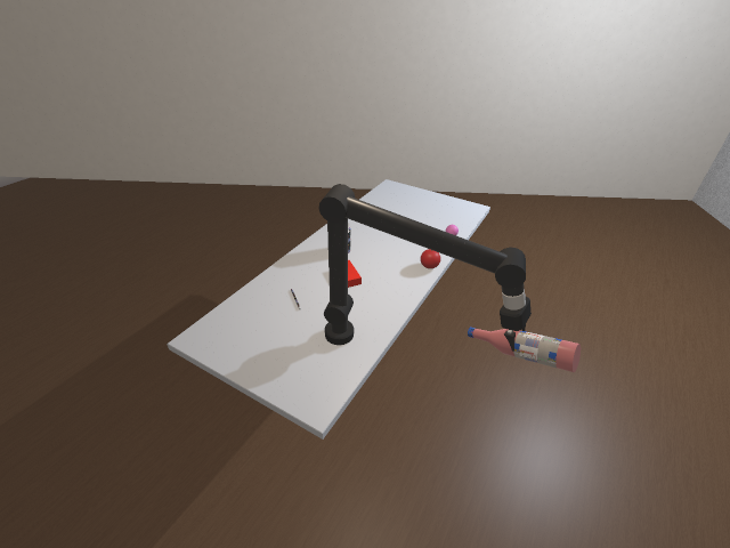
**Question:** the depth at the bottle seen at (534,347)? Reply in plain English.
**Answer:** I'd say 1.10 meters.

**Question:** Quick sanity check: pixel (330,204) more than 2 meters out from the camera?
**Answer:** no

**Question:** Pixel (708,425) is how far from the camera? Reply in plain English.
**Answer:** I'd estimate 2.16 meters.

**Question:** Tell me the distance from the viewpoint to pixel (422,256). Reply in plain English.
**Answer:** About 1.64 meters.

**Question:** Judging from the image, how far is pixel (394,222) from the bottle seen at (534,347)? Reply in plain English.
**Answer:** 0.51 meters or so.

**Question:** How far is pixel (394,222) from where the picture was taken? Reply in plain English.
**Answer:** I'd estimate 1.03 meters.

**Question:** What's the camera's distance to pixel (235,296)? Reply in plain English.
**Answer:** I'd estimate 1.50 meters.

